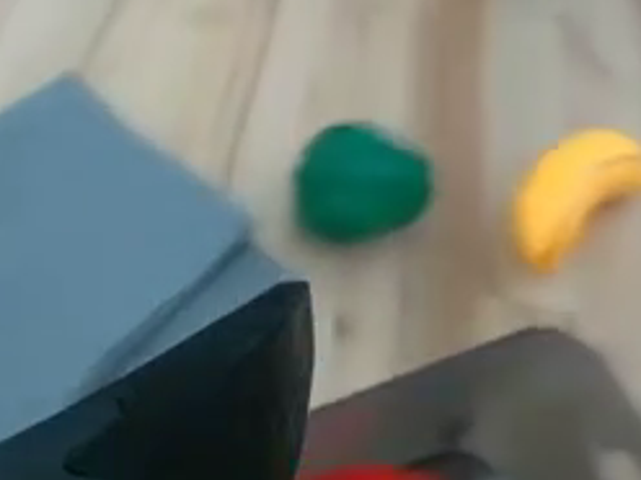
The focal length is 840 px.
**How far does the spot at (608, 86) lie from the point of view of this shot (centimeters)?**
roughly 44.8 cm

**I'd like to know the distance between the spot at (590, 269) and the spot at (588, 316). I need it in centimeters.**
roughly 2.6 cm

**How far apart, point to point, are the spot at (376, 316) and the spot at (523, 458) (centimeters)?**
roughly 7.9 cm

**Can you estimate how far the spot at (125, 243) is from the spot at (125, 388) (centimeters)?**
roughly 24.5 cm

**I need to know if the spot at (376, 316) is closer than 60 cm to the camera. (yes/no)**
yes

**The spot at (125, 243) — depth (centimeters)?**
roughly 31.8 cm

